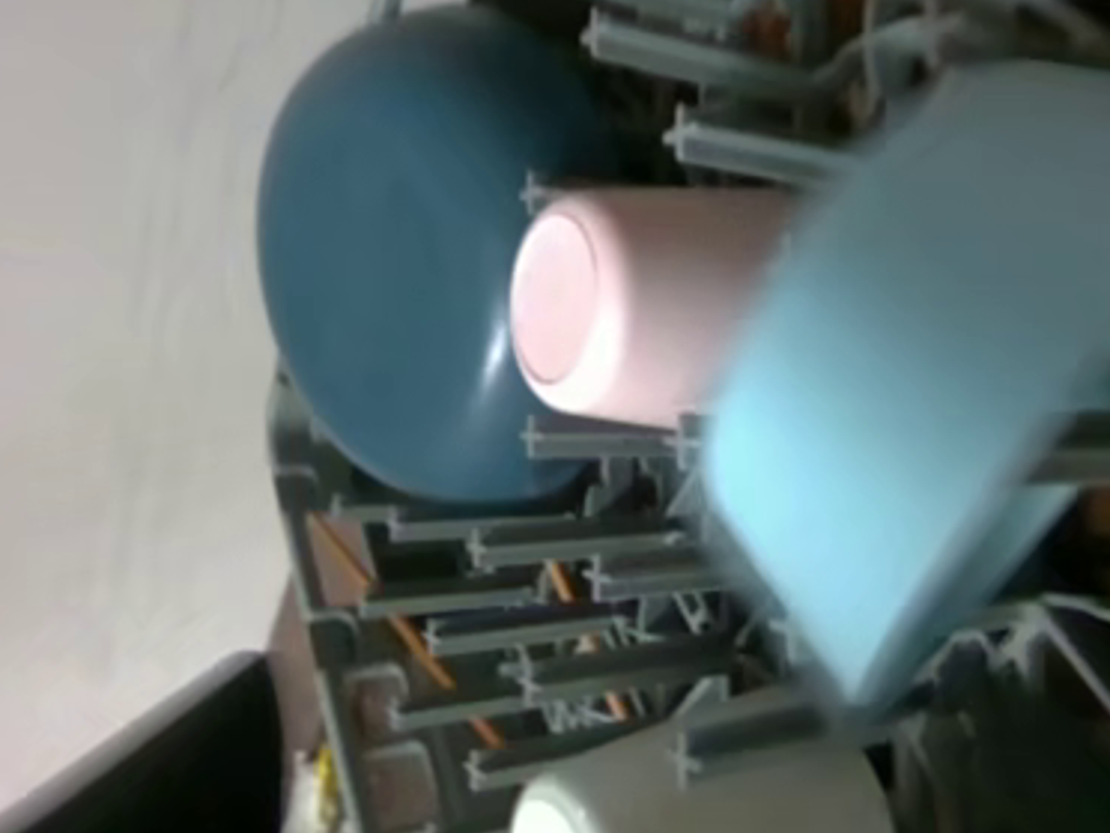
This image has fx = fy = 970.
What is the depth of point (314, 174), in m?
0.37
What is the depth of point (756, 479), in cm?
15.0
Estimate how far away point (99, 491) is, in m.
0.70
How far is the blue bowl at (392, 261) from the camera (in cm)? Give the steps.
True span ≈ 18.2 cm
Edges: (379, 480), (497, 11)
Apparent span = √((497 − 379)² + (480 − 11)²) = 484 px
Depth = focal length × true span ÷ apparent span = 970 × 18.2 ÷ 484 = 36.5 cm
